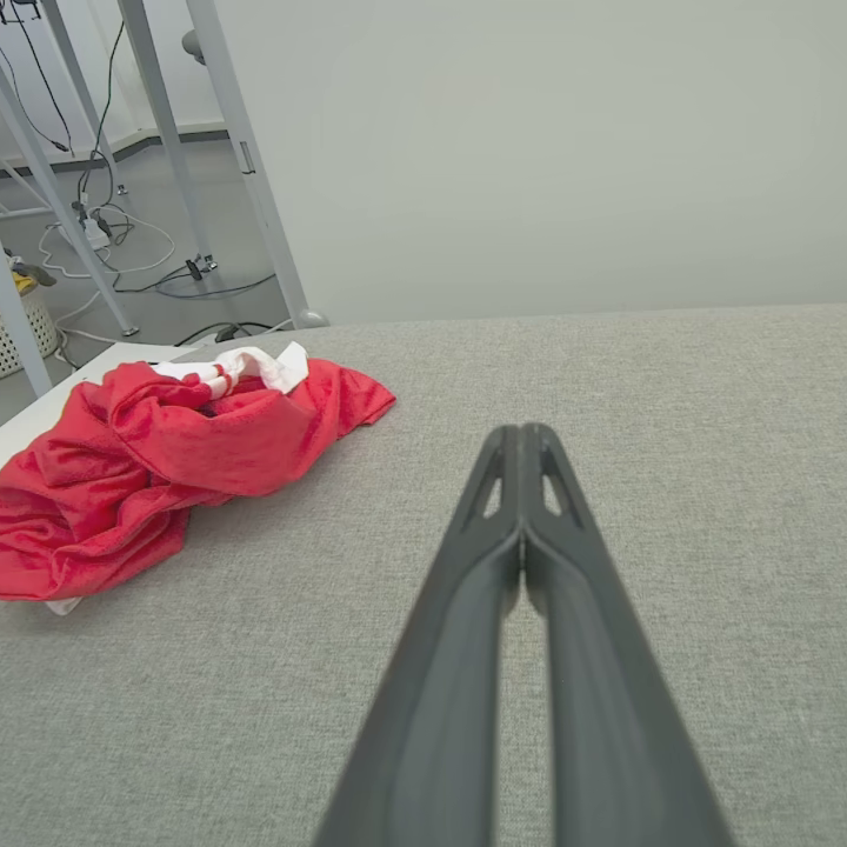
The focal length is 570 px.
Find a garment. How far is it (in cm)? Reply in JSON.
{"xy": [167, 442], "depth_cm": 24.4}
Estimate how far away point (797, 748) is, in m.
0.20
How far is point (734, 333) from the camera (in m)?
0.41
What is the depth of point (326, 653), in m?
0.24
